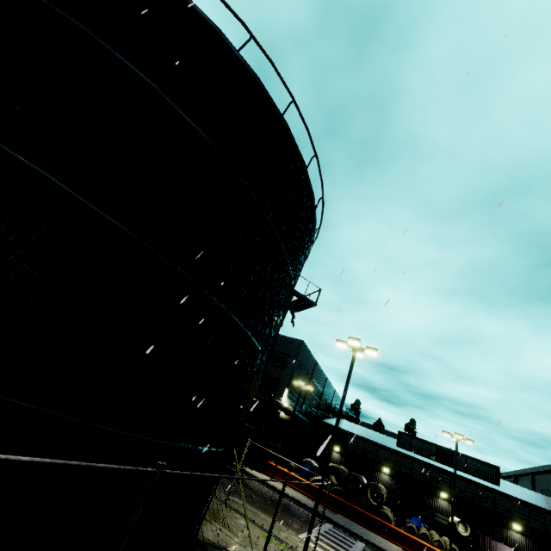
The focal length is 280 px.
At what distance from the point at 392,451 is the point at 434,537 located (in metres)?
9.31

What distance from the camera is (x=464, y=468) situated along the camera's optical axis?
3309cm

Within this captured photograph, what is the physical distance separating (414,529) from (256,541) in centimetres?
2651

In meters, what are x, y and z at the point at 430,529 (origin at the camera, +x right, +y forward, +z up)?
(16.06, 28.62, -26.34)

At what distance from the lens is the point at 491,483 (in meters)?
31.5

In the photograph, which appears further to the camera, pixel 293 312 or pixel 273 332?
pixel 293 312

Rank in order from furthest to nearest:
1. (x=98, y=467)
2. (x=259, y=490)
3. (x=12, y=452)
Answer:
(x=259, y=490) → (x=12, y=452) → (x=98, y=467)

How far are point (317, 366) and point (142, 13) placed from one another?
42.4 metres

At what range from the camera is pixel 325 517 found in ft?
71.5

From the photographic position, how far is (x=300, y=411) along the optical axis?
127ft

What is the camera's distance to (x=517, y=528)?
88.4 feet

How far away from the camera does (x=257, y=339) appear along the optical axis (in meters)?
8.91

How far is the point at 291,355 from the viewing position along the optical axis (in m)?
35.3

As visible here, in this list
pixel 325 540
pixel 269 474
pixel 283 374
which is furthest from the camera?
pixel 283 374

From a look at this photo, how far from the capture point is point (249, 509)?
15516 millimetres

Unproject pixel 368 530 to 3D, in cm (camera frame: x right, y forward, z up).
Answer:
(800, 2381, -2206)

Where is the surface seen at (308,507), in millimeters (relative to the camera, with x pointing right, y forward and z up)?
(2711, 22531, -18976)

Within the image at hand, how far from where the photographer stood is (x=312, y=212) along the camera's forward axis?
11.5m

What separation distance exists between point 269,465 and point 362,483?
9508 millimetres

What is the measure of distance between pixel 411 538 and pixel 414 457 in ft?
36.1

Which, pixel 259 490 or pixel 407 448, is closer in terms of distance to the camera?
pixel 259 490

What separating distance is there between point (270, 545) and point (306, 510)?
12822mm

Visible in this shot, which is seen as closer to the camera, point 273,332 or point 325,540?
point 273,332
